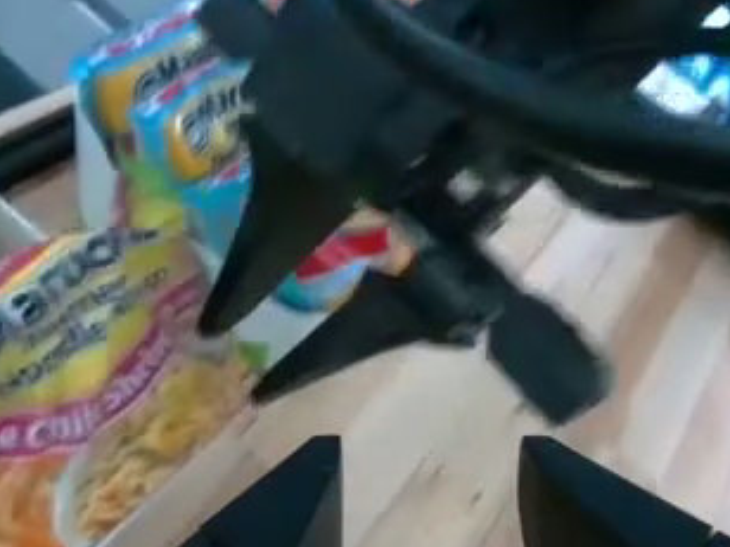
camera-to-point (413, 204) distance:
234 mm.
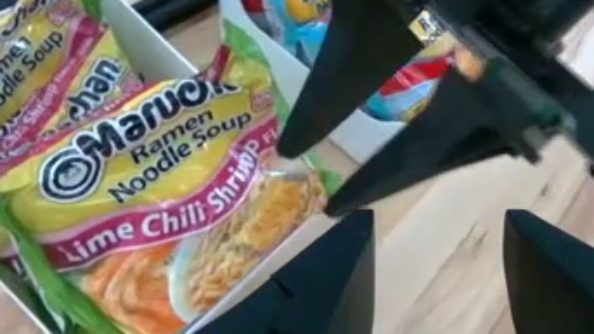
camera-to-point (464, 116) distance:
176 mm.
